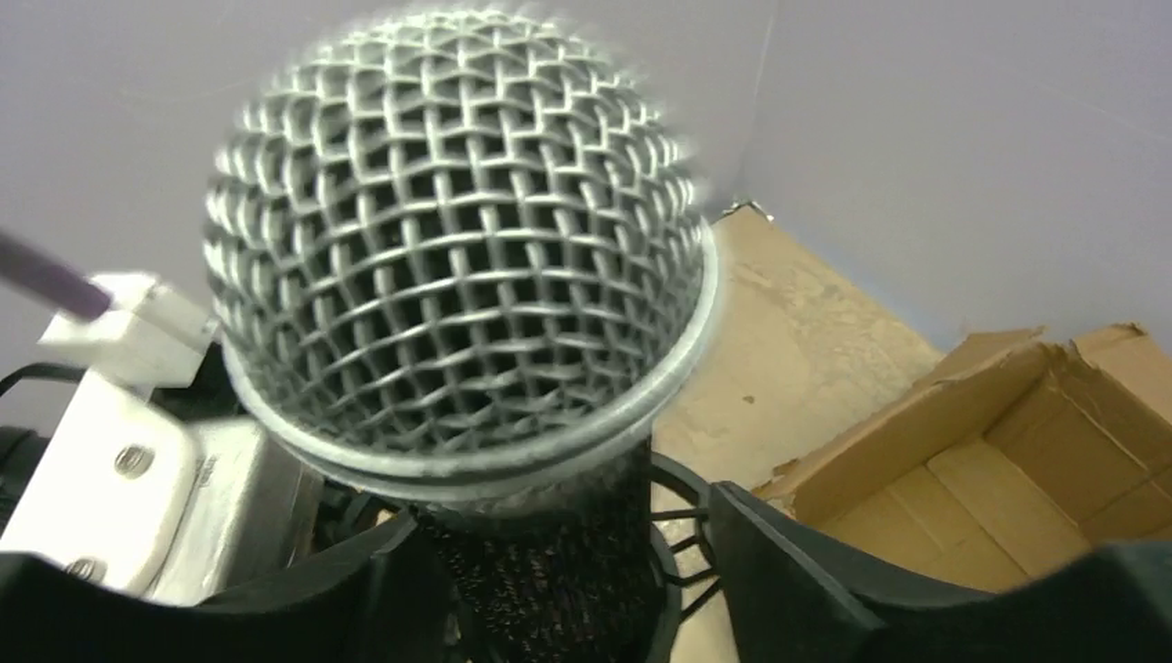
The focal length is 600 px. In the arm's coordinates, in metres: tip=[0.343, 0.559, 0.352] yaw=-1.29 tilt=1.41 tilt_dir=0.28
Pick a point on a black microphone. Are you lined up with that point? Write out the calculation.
Black microphone: pixel (456, 249)
Spot straight below the gripper: (587, 486)
Error right in the image ≈ -0.014 m
Error up in the image ≈ -0.004 m
Image right, in the arm's axes = (cos(yaw), sin(yaw)) = (cos(-1.29), sin(-1.29)) = (0.277, -0.961)
Image up, in the arm's axes = (-sin(yaw), cos(yaw)) = (0.961, 0.277)
Move = error right × image right + error up × image up = -0.014 × (0.277, -0.961) + (-0.004) × (0.961, 0.277) = (-0.008, 0.012) m
New position = tip + move = (0.343, 0.559) + (-0.008, 0.012) = (0.335, 0.571) m
Distance to move = √((-0.008)² + 0.012²) = 0.014 m
Lined up (within 0.02 m)? 0.014 < 0.02, so yes
